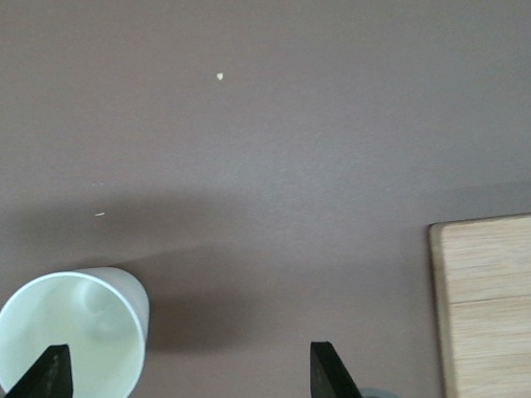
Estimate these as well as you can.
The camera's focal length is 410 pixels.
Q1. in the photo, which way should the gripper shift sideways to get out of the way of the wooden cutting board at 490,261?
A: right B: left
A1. B: left

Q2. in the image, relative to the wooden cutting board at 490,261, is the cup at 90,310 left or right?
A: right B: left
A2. B: left

